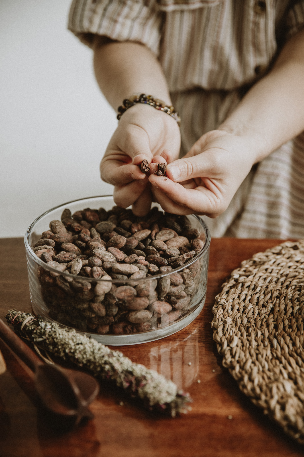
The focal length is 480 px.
[INFO] Distance (the beaded bracelet at pixel (147, 102), the dried flower bundle at pixel (102, 362)): 35.4 centimeters
[INFO] object width the glass bowl at pixel (116, 293): 16.9 centimeters
[INFO] measured depth of the glass bowl at pixel (116, 293): 43.7 centimeters
[INFO] farther from viewpoint the dried flower bundle at pixel (102, 362) vs the beaded bracelet at pixel (147, 102): The beaded bracelet
[INFO] longest extent of the dried flower bundle at pixel (102, 362): 17.9 centimeters
[INFO] the beaded bracelet at pixel (147, 102) major axis length: 7.3 centimeters
